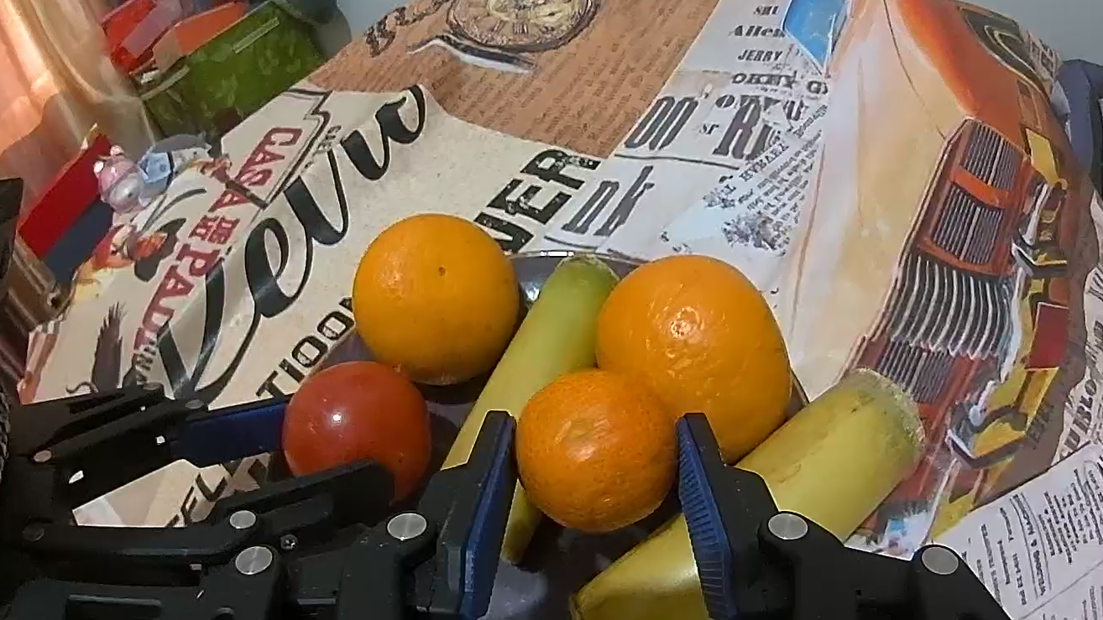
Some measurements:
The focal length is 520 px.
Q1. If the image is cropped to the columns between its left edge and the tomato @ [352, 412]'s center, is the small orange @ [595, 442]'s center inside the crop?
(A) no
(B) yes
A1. A

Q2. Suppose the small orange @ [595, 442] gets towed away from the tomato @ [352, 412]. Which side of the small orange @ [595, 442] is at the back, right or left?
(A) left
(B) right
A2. A

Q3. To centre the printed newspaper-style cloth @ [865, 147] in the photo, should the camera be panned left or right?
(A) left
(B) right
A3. B

